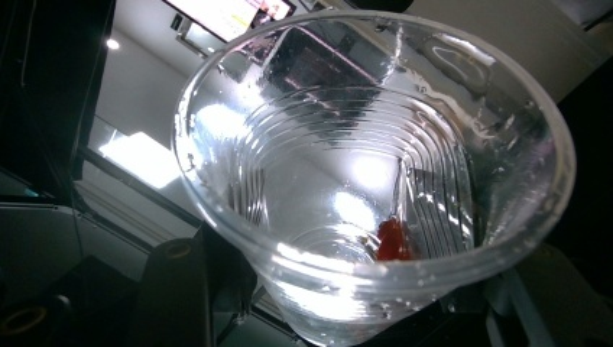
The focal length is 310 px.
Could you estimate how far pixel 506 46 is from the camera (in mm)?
1296

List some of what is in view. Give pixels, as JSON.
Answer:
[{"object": "clear plastic cup", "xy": [376, 180]}]
